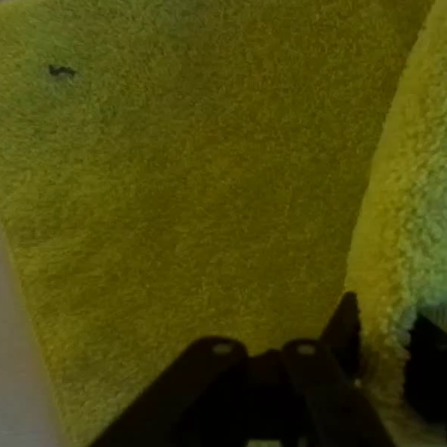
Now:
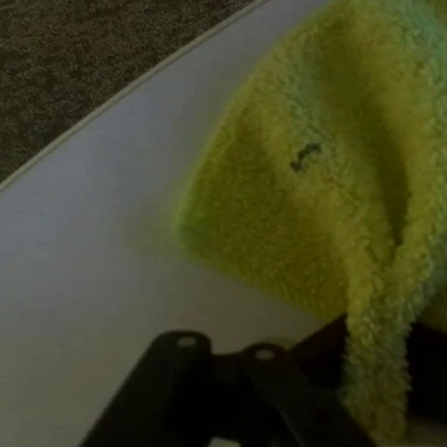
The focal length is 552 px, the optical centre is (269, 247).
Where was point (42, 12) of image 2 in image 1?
out of view
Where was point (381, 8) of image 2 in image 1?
out of view
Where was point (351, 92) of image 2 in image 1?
out of view
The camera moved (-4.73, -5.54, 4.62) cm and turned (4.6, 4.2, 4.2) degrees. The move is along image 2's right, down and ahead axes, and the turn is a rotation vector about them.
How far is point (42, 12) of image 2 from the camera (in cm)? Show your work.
Same point in image 1: out of view, so can't triangulate
Estimated depth: about 96.5 cm
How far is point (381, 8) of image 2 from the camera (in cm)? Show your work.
Same point in image 1: out of view, so can't triangulate
Estimated depth: about 14.9 cm
